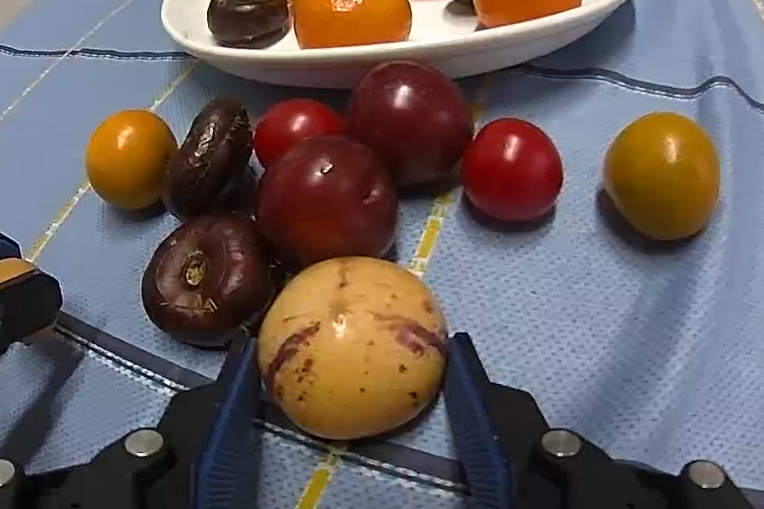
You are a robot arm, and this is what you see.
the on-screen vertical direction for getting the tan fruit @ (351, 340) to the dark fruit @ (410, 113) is up
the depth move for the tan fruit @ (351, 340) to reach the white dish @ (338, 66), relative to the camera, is farther
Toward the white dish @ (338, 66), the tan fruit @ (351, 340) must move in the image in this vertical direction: up.
